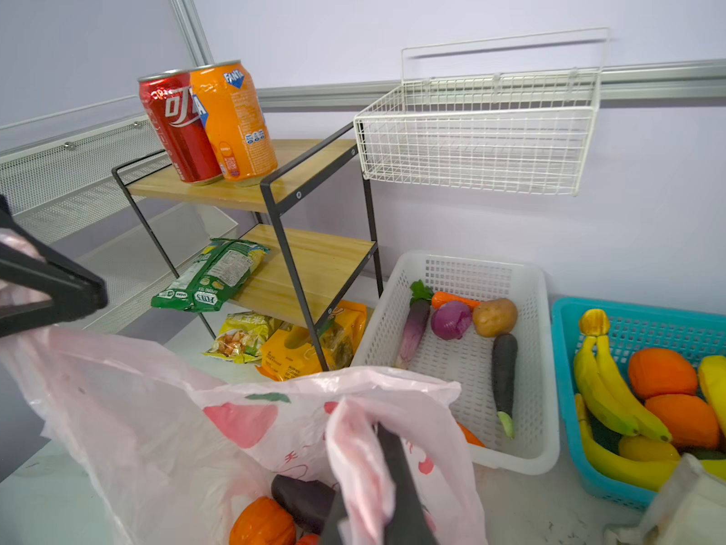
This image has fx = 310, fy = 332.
Question: How far is the yellow chip packet at [245, 337] from me, looking through this camera in metres?
Answer: 0.595 m.

Question: How far into the scene is the spot at pixel [410, 259], counting from the camera in metres?
Answer: 0.624 m.

Question: Now find how far the spot at pixel [291, 47] is from the yellow chip packet at [245, 337]. Answer in metres.
Answer: 0.513 m.

